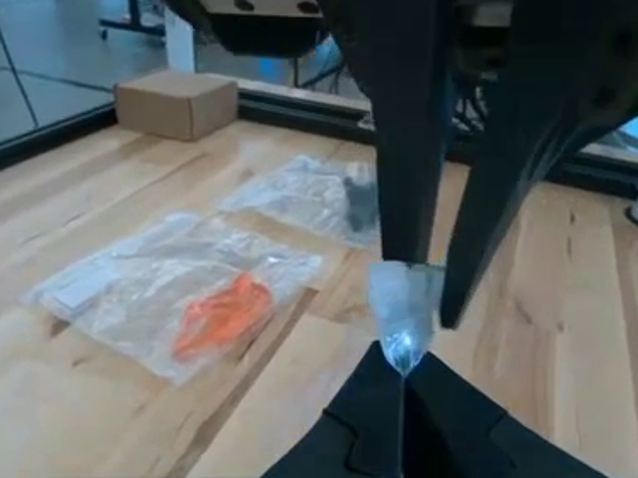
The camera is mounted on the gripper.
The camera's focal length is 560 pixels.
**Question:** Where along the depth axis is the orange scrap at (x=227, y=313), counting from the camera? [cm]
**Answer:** ~37.5 centimeters

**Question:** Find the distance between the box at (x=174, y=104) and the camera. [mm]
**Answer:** ~626 millimeters

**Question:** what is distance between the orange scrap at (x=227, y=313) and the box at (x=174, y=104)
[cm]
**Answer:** ~35.2 centimeters

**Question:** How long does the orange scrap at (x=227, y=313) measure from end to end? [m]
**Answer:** ~0.077 meters

